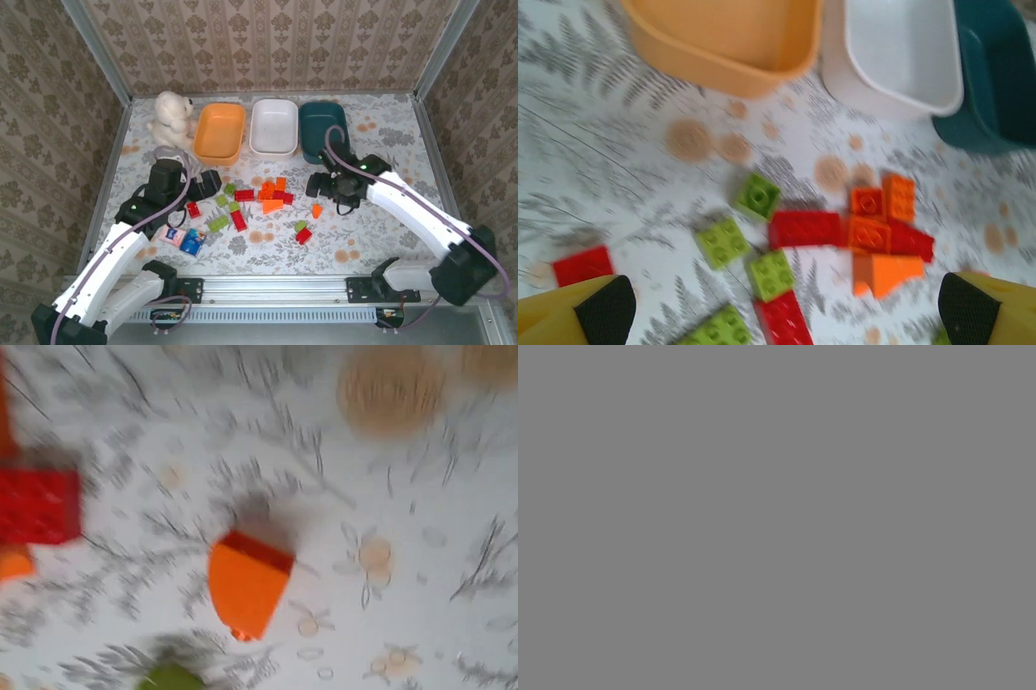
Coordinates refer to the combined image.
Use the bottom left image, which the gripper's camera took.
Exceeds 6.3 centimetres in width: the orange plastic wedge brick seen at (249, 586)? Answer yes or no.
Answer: no
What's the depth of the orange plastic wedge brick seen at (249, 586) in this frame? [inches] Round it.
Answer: That's 7 inches.
